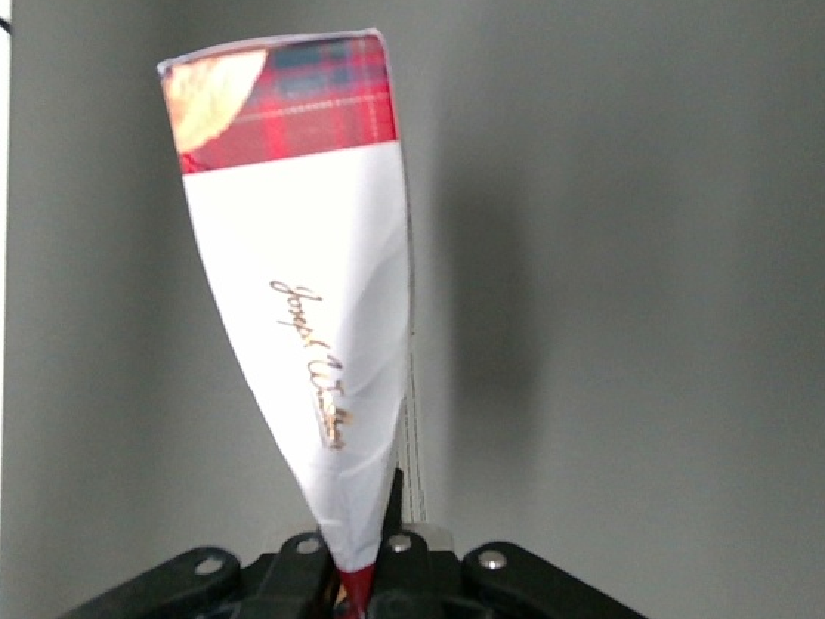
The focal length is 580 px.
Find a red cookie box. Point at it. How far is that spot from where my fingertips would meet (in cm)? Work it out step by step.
Where the fingertips would meet: pixel (362, 491), depth ≈ 16.3 cm
Red cookie box: pixel (305, 285), depth ≈ 11.3 cm
Forward = object depth - fingertip depth = 11.3 - 16.3 = -5.0 cm
Right of the fingertips ≈ -0.7 cm
Down from the fingertips ≈ -5.7 cm
Total distance = √(forward² + right² + down²) = √((-5.0)² + (-0.7)² + (-5.7)²) = 7.6 cm
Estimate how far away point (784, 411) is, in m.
0.410
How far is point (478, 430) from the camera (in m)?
0.428
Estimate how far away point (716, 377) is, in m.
0.410
